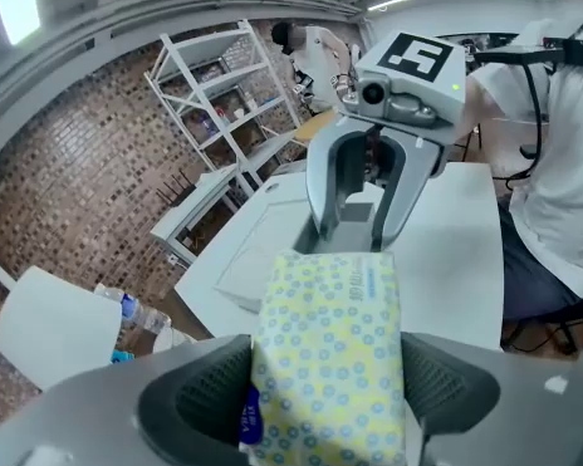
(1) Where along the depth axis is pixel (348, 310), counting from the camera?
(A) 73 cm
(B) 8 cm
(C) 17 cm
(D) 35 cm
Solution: B
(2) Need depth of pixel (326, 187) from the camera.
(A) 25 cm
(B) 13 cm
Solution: B
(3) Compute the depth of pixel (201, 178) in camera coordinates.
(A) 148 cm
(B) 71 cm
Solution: A
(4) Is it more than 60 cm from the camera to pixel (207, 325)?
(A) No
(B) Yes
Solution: A
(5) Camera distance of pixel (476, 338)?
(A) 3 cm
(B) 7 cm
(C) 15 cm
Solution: C
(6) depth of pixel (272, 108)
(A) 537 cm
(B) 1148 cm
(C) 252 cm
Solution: C
